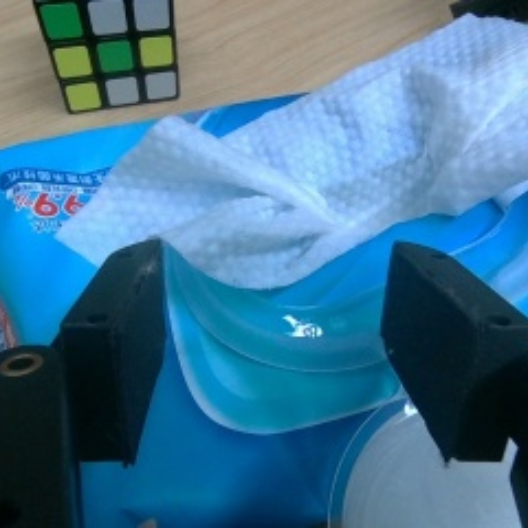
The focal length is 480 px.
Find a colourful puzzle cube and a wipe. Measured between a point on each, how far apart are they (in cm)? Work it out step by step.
Colourful puzzle cube: pixel (108, 38), depth ≈ 20.6 cm
Wipe: pixel (436, 128), depth ≈ 13.8 cm
Gap across the image ≈ 12.7 cm
Depth gap = 20.6 - 13.8 = 6.8 cm
Distance = sqrt(gap across the image^2 + depth gap^2) = sqrt(12.7^2 + 6.8^2) = 14.4 cm
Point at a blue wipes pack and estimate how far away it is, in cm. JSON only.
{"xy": [273, 381], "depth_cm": 10.4}
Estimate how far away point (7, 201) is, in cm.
13.2
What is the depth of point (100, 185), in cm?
13.0
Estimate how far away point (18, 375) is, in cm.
6.5
